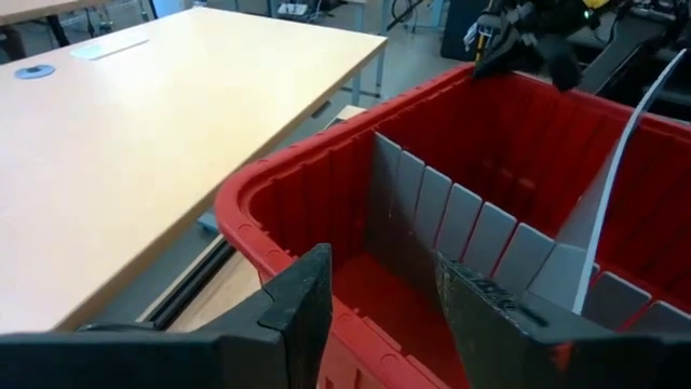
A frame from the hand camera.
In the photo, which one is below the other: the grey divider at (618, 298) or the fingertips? The grey divider at (618, 298)
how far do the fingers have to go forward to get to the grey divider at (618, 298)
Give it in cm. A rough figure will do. 11 centimetres
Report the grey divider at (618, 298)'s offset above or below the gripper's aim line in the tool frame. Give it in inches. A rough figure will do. Down by 4 inches
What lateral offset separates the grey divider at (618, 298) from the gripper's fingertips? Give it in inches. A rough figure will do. Right by 7 inches
